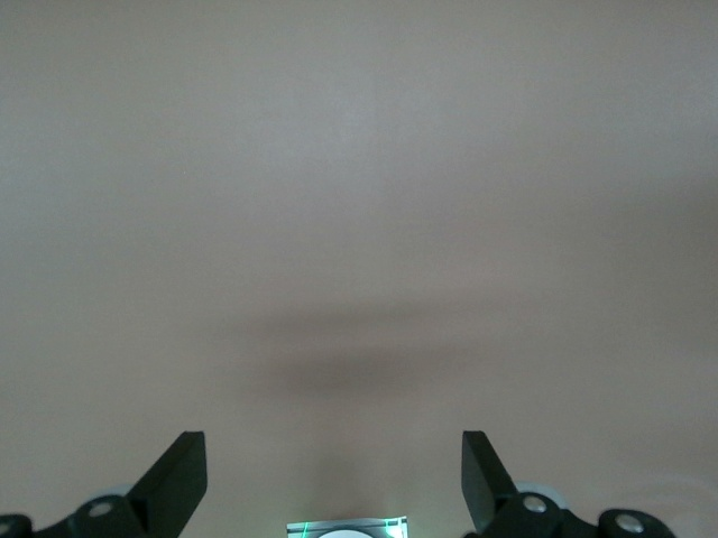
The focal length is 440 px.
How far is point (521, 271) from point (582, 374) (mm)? 190 mm.
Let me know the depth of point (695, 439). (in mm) 672 mm.
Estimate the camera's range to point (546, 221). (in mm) 612 mm.
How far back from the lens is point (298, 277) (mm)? 621 mm.
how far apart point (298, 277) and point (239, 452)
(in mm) 291 mm.
